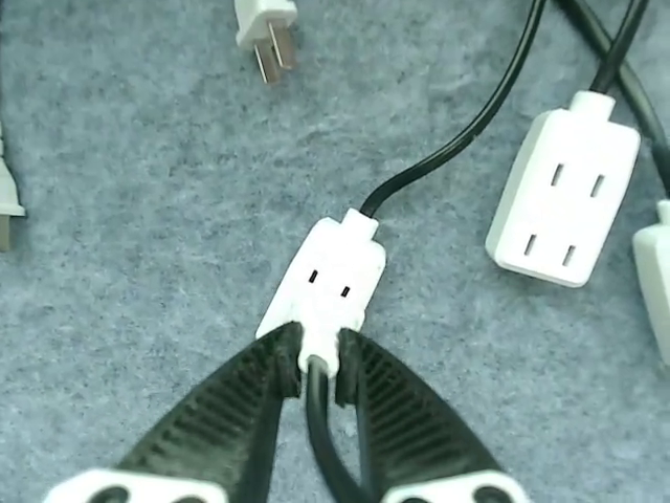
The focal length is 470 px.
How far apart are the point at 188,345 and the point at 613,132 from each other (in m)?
0.168

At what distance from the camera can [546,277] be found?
14.5 cm

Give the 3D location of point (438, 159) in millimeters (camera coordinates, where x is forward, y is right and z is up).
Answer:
(156, 30, 30)

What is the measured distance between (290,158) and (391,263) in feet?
0.174

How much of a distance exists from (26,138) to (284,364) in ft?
0.520

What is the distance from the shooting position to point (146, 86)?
0.177 m

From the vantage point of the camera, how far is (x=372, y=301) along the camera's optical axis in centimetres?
17.6

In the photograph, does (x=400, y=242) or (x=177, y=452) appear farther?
(x=400, y=242)

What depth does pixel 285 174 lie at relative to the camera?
173mm

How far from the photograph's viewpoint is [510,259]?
0.144 meters

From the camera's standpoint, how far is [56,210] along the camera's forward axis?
194mm

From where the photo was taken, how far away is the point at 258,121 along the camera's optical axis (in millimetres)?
172

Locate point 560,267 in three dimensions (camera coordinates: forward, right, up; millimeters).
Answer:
(143, 64, -5)

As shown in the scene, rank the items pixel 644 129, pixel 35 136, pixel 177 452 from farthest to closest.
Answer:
pixel 35 136 > pixel 644 129 > pixel 177 452

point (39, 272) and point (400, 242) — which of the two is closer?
point (400, 242)

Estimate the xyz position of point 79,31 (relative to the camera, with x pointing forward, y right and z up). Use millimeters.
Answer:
(179, -101, 83)

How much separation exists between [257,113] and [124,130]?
54 mm

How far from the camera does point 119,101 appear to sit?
0.592 feet

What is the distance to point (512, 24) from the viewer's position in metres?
0.151

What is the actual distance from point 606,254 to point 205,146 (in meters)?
0.146

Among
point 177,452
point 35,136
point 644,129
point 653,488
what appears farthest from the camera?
point 35,136
